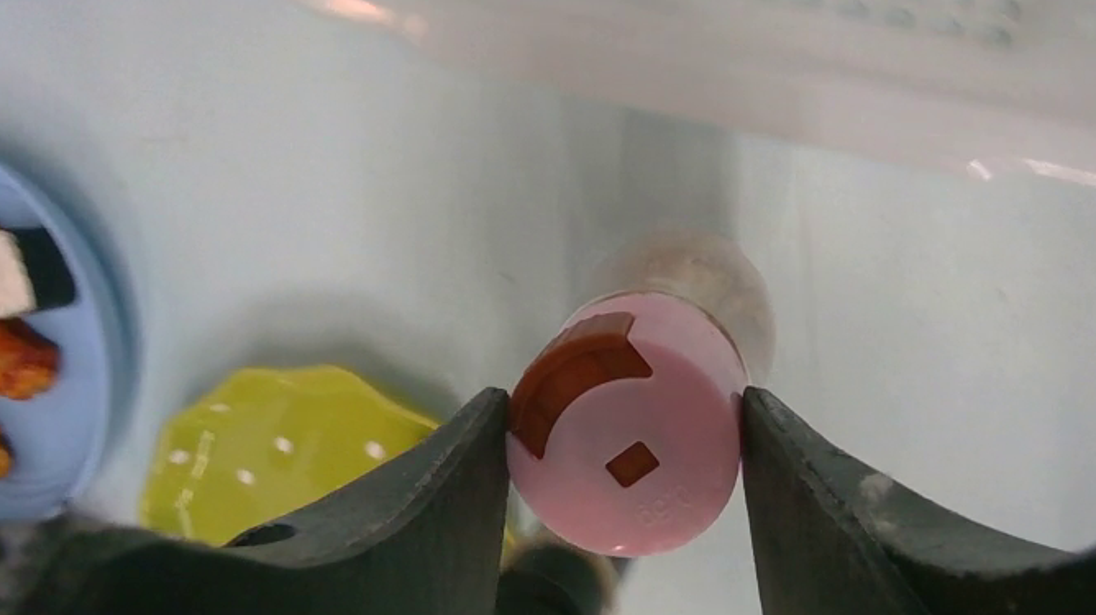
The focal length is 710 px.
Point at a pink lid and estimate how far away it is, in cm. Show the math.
Location: (627, 394)
Edge pixels: (615, 555), (636, 294)
Span in pixels = sqrt((636 - 615)^2 + (555 - 294)^2) = 262 px
Real span ≈ 5.2 cm
Distance = focal length * real span / span in pixels = 710 * 5.2 / 262 = 14.1 cm
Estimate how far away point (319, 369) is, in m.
0.294
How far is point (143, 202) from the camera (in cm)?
33.0
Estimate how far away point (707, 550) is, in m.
0.292
